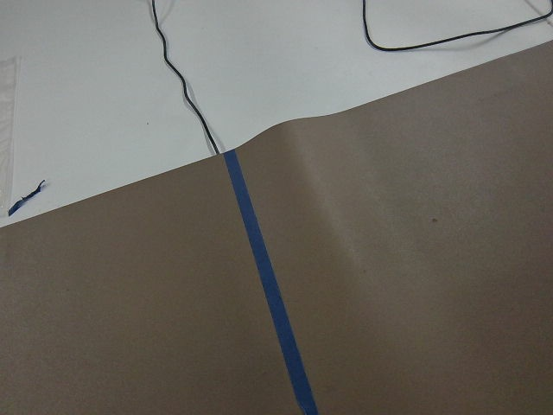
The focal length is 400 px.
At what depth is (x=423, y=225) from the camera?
10.89 inches

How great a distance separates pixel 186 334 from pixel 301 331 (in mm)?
77

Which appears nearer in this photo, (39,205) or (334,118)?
(334,118)

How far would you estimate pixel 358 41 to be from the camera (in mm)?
521

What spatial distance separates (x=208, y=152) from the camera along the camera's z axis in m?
0.470

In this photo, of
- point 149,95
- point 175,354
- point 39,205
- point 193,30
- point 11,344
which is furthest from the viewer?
point 193,30

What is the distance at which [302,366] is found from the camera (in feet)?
0.806

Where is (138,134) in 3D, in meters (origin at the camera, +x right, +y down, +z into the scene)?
(-0.172, -0.094, 0.501)

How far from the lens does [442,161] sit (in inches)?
11.72

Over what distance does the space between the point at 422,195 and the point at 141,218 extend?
0.698 feet

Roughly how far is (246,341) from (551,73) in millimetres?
313

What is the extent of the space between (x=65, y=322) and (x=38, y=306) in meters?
0.028

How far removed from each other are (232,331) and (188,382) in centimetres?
4.0

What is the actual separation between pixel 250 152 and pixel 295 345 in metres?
0.155

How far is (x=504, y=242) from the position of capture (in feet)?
0.860

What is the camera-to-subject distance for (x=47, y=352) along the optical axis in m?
0.276

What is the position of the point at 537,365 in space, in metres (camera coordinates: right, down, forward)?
(0.148, 0.088, 0.226)

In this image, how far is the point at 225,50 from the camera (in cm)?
55.2

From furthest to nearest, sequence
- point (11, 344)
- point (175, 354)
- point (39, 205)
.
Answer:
1. point (39, 205)
2. point (11, 344)
3. point (175, 354)

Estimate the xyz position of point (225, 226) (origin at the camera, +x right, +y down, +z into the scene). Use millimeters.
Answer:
(-39, 13, 300)

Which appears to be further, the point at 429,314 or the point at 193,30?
the point at 193,30

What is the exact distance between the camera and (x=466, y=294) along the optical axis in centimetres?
25.1

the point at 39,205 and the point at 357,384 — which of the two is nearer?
the point at 357,384
